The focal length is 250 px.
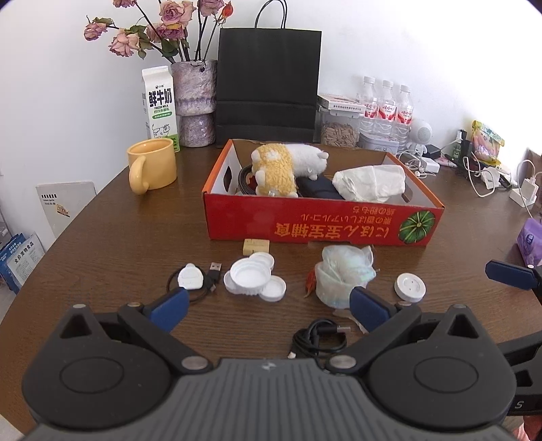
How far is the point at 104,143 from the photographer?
2.407 feet

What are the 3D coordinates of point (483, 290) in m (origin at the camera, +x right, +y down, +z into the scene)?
(0.304, 0.091, 0.256)

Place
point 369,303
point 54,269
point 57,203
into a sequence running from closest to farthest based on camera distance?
point 369,303
point 54,269
point 57,203

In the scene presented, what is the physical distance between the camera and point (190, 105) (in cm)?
56.6

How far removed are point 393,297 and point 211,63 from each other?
628mm

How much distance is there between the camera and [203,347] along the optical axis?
20.6 cm

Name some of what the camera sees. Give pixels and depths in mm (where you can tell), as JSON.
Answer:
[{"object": "small tan block", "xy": [256, 246], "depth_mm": 306}, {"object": "red cardboard box", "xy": [321, 227], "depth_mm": 313}, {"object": "dark pouch", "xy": [318, 188], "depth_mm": 374}, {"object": "milk carton", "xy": [160, 105], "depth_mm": 524}, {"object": "crumpled clear plastic bag", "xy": [344, 275]}, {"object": "round white disc", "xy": [410, 287], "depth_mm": 259}]

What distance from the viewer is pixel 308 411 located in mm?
42

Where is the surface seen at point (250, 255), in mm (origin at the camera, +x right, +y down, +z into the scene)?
(-23, 35, 305)

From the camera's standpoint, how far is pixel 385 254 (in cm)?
31.8

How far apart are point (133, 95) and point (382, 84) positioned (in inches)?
30.25

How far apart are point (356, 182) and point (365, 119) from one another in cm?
40.0

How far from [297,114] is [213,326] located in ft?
1.764

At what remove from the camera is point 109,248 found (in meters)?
0.305

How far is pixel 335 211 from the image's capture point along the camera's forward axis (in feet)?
0.972

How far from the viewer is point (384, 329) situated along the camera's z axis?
7.4 centimetres

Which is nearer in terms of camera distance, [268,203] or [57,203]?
[268,203]

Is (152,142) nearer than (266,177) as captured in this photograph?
No
